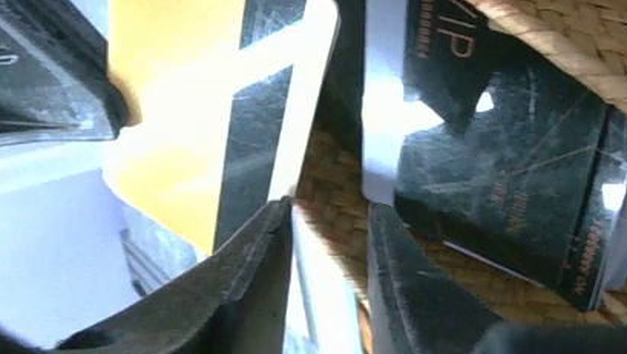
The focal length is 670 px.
(1) checking depth order, the spot at pixel (160, 235) or the spot at pixel (296, 154) nearer the camera?
Solution: the spot at pixel (296, 154)
(2) depth from camera for the spot at pixel (293, 6)
Solution: 122 millimetres
(3) I'm trying to tell which is farther from the camera, the spot at pixel (561, 351) or the spot at pixel (558, 313).
Solution: the spot at pixel (558, 313)
(4) Report the depth value at the spot at pixel (338, 238).
Solution: 203 millimetres
(5) How far off is the spot at pixel (592, 37) from whoever took this picture?
Solution: 111 millimetres
